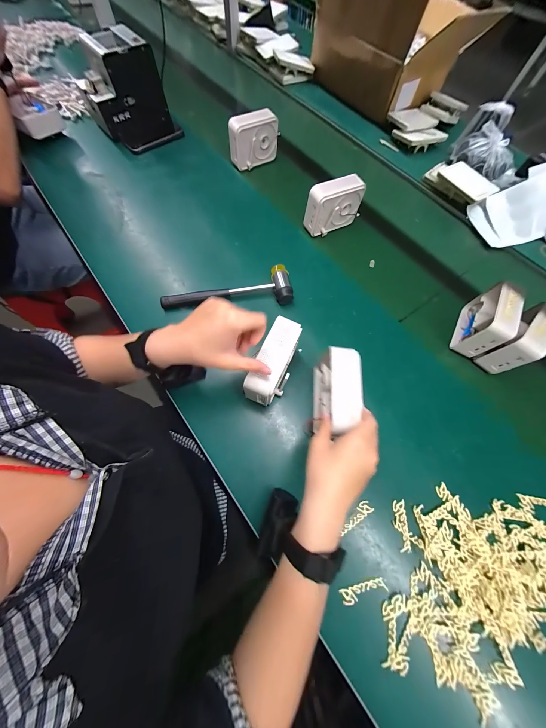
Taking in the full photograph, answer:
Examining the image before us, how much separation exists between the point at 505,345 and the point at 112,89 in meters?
1.053

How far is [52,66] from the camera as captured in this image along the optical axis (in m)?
0.789

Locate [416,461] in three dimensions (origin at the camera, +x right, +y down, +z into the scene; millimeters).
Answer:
(231, 157, 372)

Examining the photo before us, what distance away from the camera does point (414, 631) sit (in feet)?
0.974

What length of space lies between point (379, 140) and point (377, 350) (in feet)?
2.401

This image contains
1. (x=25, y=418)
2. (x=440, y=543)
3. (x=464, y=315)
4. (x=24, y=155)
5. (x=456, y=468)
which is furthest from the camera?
(x=24, y=155)

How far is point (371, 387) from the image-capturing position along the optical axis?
420 millimetres

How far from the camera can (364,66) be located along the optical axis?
2.361ft

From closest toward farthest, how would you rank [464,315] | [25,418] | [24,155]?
[25,418], [464,315], [24,155]

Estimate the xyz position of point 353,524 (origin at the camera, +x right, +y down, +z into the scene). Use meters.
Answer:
(0.118, 0.235, 0.339)

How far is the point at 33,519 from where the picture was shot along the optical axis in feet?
0.484

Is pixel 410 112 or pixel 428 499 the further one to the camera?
pixel 410 112

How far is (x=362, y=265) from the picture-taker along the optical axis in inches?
21.25

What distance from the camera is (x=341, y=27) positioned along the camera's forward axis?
748 millimetres

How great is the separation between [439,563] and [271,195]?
32.68 inches

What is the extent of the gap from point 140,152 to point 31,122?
0.254 metres

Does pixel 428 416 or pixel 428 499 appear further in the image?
pixel 428 416

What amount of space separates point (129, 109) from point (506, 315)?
1009 mm

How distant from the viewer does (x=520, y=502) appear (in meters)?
0.356

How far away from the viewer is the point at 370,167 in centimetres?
71.1

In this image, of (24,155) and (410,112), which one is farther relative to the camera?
(410,112)

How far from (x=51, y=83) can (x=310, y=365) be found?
1169 millimetres

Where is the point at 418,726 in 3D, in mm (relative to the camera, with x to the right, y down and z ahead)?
(210, 524, 333)
